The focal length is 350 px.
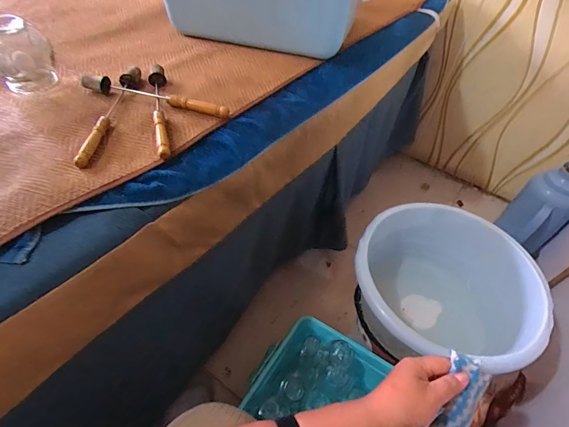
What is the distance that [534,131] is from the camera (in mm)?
1170

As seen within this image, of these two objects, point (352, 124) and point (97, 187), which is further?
point (352, 124)

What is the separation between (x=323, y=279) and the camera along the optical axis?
1071 millimetres

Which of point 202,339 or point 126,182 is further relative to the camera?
point 202,339

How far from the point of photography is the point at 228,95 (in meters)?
0.59

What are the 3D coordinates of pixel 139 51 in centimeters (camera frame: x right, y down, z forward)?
(-29.3, -32.8, 69.9)

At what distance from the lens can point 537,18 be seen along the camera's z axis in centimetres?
100.0

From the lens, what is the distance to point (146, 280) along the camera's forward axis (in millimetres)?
488

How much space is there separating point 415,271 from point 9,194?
2.463 ft

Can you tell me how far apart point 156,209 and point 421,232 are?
0.55 m

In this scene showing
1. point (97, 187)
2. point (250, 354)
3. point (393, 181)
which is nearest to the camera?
point (97, 187)

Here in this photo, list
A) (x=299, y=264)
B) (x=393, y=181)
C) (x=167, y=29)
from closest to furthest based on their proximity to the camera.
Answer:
(x=167, y=29) → (x=299, y=264) → (x=393, y=181)

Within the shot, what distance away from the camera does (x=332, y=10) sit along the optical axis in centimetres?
64.2

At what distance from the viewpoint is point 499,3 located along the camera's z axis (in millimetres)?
1031

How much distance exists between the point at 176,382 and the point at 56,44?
28.12 inches

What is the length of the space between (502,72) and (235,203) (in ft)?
3.51

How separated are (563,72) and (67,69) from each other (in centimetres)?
130.2

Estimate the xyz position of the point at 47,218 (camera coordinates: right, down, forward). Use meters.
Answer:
(-0.267, 0.006, 0.390)

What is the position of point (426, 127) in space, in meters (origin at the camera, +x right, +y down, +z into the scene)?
(0.554, -0.337, 1.353)

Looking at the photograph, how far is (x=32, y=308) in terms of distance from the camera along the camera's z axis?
357 mm

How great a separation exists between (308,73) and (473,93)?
0.84m

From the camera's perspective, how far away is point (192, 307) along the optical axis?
2.166 ft

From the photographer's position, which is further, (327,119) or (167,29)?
(167,29)
